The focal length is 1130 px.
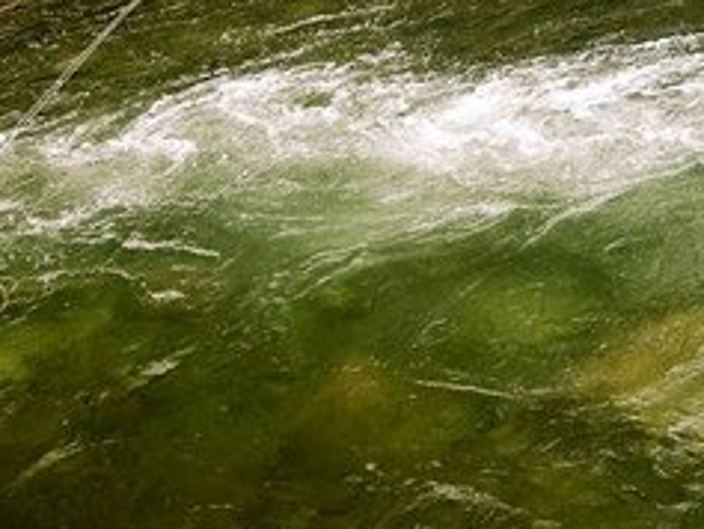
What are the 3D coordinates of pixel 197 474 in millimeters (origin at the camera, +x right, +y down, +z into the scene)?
(-662, 909, 5100)

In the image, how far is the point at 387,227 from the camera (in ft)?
21.3

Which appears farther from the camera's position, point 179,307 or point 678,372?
point 179,307

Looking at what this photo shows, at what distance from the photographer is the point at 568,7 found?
28.1 feet

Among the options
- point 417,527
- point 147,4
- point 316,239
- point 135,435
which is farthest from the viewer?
point 147,4

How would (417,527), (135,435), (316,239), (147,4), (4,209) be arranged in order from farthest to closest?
(147,4), (4,209), (316,239), (135,435), (417,527)

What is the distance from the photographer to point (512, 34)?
330 inches

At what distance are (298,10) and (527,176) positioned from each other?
4.17m

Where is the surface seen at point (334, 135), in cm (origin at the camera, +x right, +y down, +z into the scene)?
(-11, -87, 762)

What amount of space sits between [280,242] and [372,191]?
65 cm

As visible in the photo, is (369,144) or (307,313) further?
(369,144)

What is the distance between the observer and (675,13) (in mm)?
7960

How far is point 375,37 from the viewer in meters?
9.03

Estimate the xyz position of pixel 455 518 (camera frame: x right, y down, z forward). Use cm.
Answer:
(41, 98, 443)

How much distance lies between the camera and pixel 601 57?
757 centimetres

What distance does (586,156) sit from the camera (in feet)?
21.3

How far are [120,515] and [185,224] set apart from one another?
2.51 meters

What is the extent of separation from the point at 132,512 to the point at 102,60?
19.5 feet

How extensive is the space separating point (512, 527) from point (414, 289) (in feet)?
6.02

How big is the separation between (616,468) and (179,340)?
2589 mm

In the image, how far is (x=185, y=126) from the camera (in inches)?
330

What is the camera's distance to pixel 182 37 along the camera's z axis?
10.1 metres

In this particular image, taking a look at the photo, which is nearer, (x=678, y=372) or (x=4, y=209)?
(x=678, y=372)
